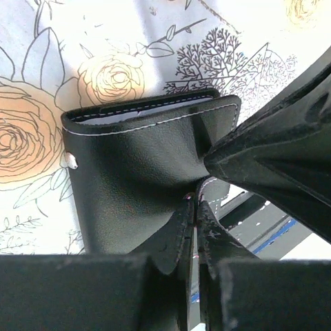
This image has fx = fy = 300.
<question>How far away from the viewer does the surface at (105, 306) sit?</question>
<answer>3.1 cm from the camera.</answer>
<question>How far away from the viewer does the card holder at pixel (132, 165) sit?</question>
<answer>12.0 cm from the camera.</answer>
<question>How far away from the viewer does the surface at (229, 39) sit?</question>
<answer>12.9 cm from the camera.</answer>
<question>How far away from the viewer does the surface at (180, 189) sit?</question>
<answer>14.1 cm from the camera.</answer>
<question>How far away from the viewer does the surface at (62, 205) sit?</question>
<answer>13.6 cm from the camera.</answer>
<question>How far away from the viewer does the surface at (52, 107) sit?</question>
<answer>11.0 cm from the camera.</answer>
